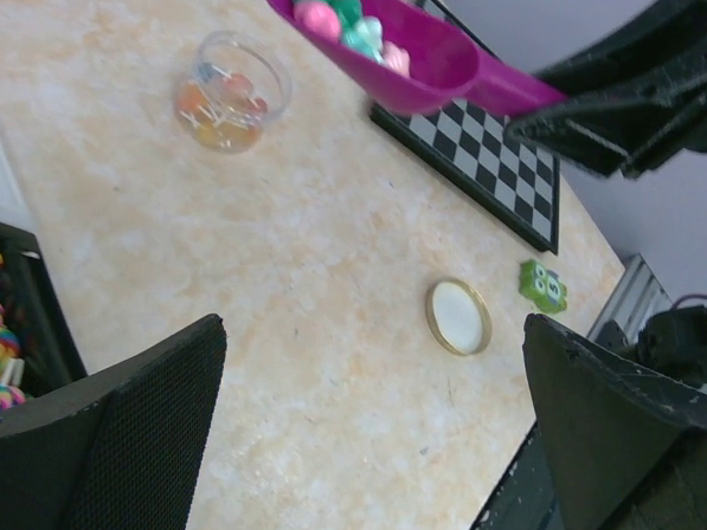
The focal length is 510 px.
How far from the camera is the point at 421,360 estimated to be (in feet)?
1.620

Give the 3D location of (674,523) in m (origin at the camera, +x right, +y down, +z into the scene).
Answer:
(0.048, 0.038, 0.073)

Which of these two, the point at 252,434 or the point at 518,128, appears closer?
the point at 518,128

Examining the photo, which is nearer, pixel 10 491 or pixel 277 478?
pixel 10 491

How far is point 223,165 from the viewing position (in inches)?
17.86

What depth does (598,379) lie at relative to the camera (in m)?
0.097

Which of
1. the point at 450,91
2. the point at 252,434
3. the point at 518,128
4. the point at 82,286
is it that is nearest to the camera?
the point at 450,91

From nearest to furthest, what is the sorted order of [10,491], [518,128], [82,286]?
[10,491], [518,128], [82,286]

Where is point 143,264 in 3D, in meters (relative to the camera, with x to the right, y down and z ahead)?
(-0.153, 0.000, 0.380)

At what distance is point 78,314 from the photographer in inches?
13.49

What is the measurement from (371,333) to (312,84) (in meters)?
0.283

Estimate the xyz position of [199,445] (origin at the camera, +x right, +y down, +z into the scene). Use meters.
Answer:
(-0.038, 0.044, 0.127)

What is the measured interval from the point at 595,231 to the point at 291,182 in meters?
0.552

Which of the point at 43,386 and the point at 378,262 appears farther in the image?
the point at 378,262

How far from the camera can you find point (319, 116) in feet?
1.800

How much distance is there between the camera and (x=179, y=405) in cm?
11.3

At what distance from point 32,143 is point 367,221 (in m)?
0.293

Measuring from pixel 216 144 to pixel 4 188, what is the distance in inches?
6.96

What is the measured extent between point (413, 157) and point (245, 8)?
0.811ft

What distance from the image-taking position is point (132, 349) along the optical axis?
35.2 centimetres

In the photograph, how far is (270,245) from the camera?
0.448 meters

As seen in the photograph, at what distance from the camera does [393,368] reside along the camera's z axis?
18.52 inches

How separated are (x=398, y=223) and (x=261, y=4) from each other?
11.34 inches
